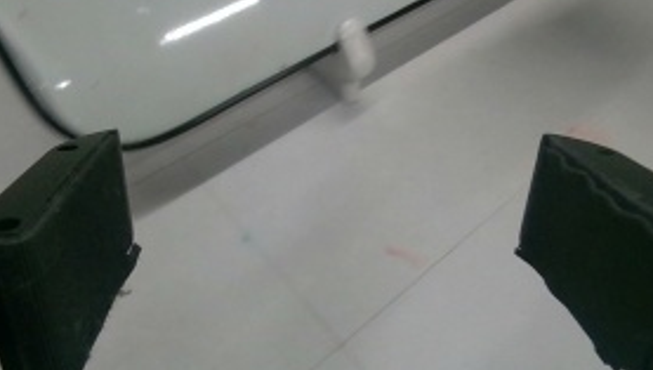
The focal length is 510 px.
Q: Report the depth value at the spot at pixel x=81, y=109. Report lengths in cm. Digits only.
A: 15.1
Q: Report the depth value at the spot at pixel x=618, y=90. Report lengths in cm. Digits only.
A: 26.2
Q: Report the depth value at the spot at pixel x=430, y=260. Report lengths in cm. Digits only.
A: 19.0
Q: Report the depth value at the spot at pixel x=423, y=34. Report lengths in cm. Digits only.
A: 25.9
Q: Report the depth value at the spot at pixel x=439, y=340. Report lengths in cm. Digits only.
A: 17.4
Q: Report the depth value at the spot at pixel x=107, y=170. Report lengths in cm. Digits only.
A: 9.2
